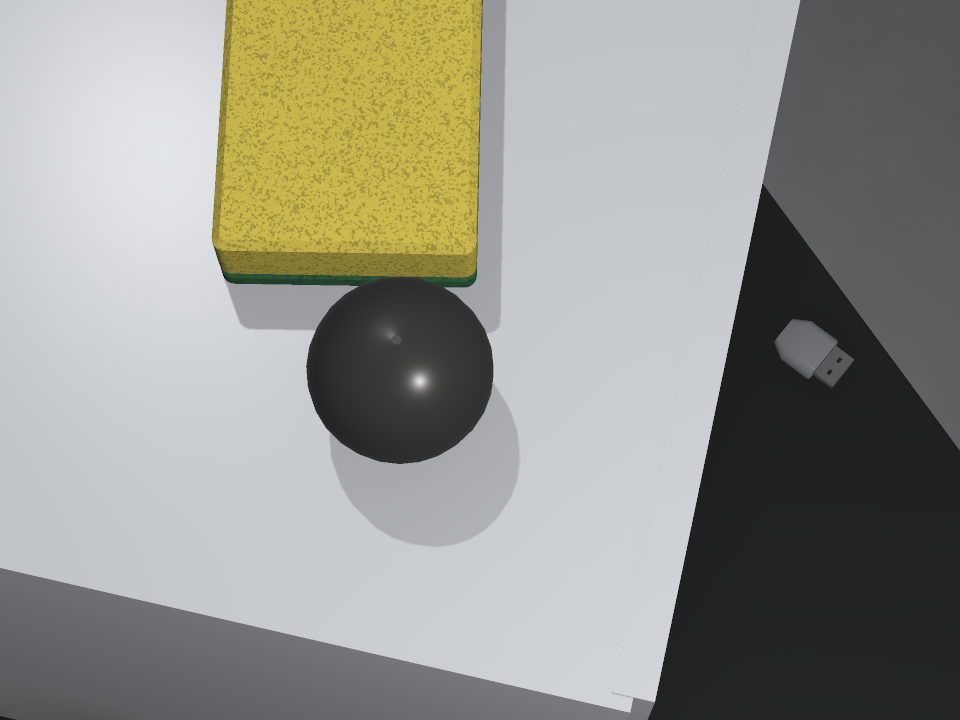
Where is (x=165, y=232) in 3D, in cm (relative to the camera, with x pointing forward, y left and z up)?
(53.7, 7.7, 3.1)

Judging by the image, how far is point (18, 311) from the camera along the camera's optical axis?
53.0cm

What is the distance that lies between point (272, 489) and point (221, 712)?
6.40 inches

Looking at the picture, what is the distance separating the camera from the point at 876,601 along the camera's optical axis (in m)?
0.82

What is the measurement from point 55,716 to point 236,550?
0.925 ft

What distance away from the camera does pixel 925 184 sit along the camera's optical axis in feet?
5.05

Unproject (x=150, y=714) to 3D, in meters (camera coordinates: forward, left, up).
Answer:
(0.701, 0.105, -0.113)

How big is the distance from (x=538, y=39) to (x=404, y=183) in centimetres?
6.4

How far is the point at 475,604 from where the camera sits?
507 mm

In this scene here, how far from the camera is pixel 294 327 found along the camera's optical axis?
0.53 meters

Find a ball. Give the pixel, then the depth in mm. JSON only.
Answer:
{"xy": [400, 370], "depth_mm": 481}

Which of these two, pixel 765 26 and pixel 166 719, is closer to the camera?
pixel 765 26

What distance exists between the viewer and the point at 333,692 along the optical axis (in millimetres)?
571

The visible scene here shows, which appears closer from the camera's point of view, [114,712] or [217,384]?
[217,384]

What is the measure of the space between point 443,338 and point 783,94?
3.662 ft

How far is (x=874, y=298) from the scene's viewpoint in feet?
4.97

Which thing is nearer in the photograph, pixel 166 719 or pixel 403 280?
pixel 403 280

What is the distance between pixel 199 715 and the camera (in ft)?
2.22
